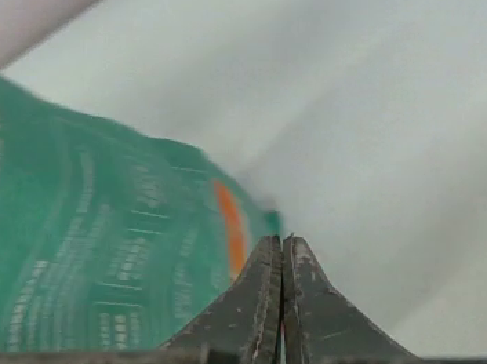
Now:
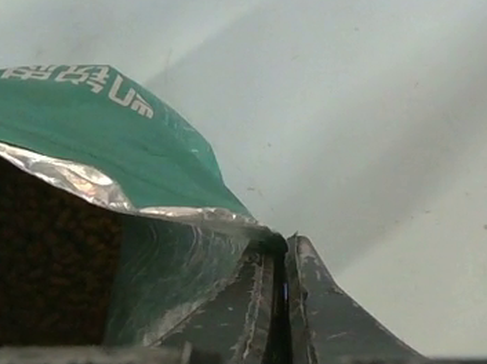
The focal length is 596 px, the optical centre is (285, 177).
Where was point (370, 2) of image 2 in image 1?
[431, 65]
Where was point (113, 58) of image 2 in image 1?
[195, 141]
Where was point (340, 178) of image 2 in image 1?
[401, 237]
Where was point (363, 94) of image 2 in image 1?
[425, 154]
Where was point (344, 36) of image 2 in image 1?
[404, 101]
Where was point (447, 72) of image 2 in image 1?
out of view
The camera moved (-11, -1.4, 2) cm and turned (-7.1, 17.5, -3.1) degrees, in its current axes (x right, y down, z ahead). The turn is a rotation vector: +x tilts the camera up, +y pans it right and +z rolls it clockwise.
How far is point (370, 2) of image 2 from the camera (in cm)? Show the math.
Same point in image 1: (431, 65)
Lens distortion: small
Corrected for the turn = (431, 65) rotated by (7.1, -17.5, 3.1) degrees = (255, -7)
Shift in x = 255 - 370 = -115 px
Pixels from centre = 255 - 285 = -30 px
Depth = (focal length · move right - pixels from centre · move ahead) / shift = (596 · (-11) - (-30) · 2) / (-115) = (-6556 - (-60)) / (-115) = -6496 / (-115) = 56.5 cm
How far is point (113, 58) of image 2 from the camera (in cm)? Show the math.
Same point in image 1: (195, 141)
Lens distortion: small
Corrected for the turn = (195, 141) rotated by (7.1, -17.5, 3.1) degrees = (-6, 47)
Shift in x = -6 - 113 = -119 px
Pixels from centre = -6 - 285 = -291 px
Depth = (focal length · move right - pixels from centre · move ahead) / shift = (596 · (-11) - (-291) · 2) / (-119) = (-6556 - (-582)) / (-119) = -5974 / (-119) = 50.2 cm
